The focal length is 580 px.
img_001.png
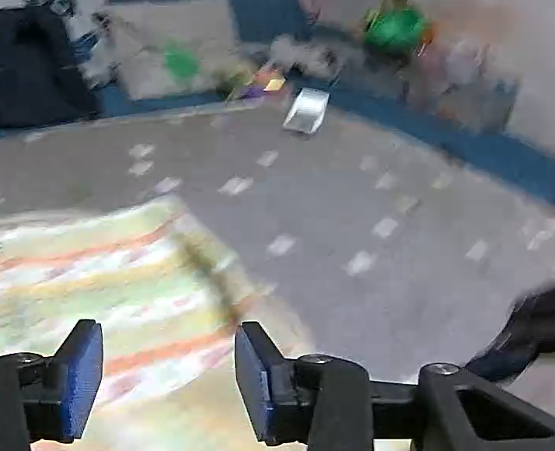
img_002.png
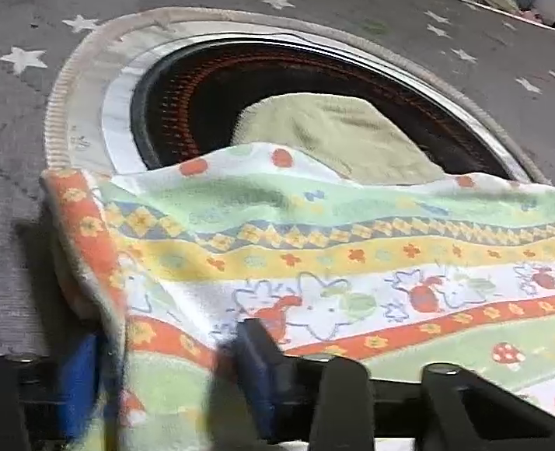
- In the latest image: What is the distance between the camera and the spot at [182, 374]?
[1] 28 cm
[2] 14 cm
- [2] 14 cm
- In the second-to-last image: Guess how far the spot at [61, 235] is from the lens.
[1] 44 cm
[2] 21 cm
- [1] 44 cm
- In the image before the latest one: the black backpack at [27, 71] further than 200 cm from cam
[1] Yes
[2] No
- [2] No
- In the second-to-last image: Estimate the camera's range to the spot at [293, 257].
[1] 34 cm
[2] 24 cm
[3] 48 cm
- [3] 48 cm
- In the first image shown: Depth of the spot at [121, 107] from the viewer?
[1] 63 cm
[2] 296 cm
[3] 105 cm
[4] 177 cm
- [4] 177 cm
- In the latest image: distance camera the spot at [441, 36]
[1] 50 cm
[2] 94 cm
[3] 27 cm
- [1] 50 cm
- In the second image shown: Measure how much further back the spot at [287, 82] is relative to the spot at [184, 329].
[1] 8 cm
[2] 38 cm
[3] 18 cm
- [3] 18 cm
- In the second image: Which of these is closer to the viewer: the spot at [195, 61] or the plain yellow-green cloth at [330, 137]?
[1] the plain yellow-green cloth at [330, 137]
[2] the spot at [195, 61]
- [1] the plain yellow-green cloth at [330, 137]
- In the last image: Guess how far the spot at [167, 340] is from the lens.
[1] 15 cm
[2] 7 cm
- [1] 15 cm
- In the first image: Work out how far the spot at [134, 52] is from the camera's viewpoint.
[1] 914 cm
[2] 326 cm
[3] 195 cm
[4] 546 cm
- [3] 195 cm
